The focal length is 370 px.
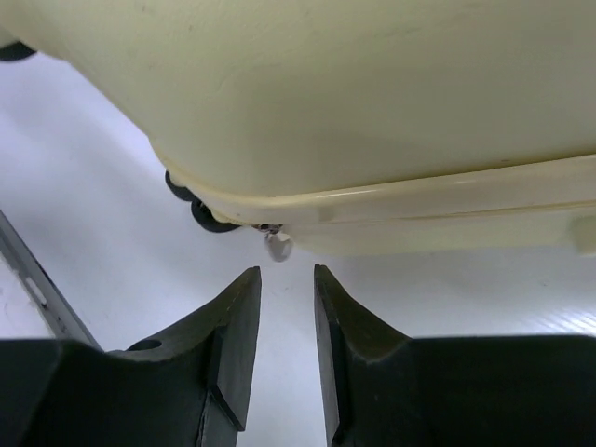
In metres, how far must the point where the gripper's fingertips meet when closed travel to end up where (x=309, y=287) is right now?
0.10

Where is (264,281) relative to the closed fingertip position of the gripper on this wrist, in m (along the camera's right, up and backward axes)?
(-0.020, -0.020, -0.110)

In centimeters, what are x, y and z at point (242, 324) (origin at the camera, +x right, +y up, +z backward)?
(-1.6, -2.7, -10.2)

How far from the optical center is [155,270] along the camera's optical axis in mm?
292

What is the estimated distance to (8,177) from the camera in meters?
0.40

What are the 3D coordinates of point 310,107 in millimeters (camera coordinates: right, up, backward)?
(3, 30, -93)

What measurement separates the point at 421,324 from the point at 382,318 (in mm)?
23

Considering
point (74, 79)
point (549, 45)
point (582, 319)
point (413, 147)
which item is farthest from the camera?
point (74, 79)

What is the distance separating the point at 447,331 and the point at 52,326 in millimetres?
307

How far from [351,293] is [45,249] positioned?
0.956ft

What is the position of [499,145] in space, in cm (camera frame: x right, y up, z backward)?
(5.2, 2.1, -9.6)

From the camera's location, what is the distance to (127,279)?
0.978ft

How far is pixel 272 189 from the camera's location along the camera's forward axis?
125 mm

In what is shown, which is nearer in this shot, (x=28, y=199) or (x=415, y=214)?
(x=415, y=214)

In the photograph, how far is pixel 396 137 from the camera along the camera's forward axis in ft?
0.32

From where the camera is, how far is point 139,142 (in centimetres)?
35.1

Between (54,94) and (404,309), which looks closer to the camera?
(404,309)

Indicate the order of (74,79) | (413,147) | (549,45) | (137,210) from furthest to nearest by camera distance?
(74,79), (137,210), (413,147), (549,45)

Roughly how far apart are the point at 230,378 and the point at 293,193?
0.06 metres

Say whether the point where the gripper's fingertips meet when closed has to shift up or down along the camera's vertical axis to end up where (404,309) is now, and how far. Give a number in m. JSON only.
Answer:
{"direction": "down", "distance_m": 0.031}

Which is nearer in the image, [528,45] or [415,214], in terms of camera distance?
[528,45]

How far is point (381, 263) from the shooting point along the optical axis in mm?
237

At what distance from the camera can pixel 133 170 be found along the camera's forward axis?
1.114 feet

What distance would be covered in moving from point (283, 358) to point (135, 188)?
0.20m

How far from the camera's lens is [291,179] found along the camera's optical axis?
0.12 metres

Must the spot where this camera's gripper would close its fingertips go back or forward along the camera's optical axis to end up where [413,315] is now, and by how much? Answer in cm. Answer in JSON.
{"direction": "forward", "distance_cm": 7.1}

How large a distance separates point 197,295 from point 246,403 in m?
0.17
